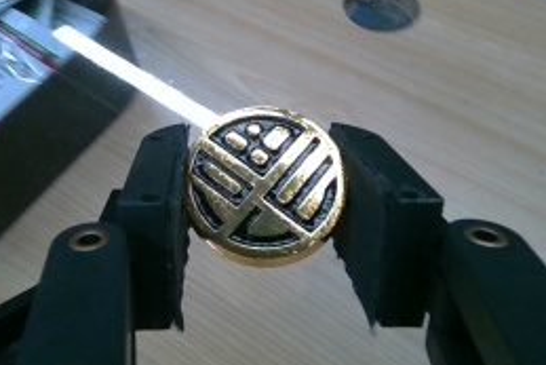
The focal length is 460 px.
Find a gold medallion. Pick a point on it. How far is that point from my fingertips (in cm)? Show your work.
Where the fingertips would meet: at (254, 161), depth ~ 11.2 cm
Gold medallion: at (264, 188), depth ~ 8.7 cm
Ahead = object depth - fingertip depth = 8.7 - 11.2 = -2.5 cm
Right of the fingertips ~ 0.0 cm
Down from the fingertips ~ 0.3 cm
Distance = sqrt(ahead**2 + right**2 + down**2) = sqrt((-2.5)**2 + 0.0**2 + 0.3**2) = 2.5 cm
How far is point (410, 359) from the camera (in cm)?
19.6
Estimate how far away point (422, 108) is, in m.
0.264
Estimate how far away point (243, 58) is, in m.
0.295
